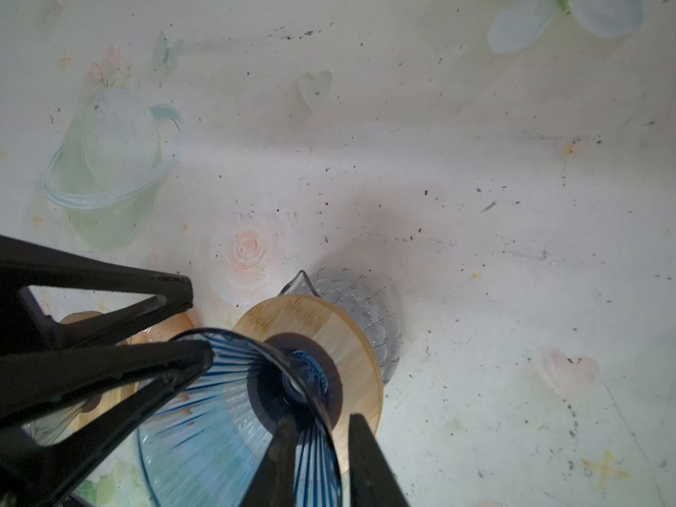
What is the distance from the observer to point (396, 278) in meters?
0.248

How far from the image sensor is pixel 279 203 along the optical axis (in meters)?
0.283

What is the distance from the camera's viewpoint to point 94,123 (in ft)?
1.205

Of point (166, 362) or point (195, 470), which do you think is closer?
point (166, 362)

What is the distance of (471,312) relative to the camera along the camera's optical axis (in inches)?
9.08

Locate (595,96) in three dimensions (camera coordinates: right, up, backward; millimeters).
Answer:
(174, 100, -210)

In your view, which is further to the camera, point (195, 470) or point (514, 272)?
point (514, 272)

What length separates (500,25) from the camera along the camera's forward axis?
22.7cm

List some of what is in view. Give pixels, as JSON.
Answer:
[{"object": "dripper", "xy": [231, 438]}]

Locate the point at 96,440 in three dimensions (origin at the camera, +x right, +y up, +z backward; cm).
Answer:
(-8.7, -6.2, -9.3)

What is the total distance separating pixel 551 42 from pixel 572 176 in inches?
3.54

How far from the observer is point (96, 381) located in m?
0.081

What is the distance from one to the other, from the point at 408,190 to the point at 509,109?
88 millimetres

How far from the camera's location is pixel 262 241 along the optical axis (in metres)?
0.288

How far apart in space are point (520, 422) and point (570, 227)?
14.1 centimetres

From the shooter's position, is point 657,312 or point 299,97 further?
point 299,97

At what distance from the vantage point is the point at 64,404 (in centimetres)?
7.4

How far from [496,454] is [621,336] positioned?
0.118 meters
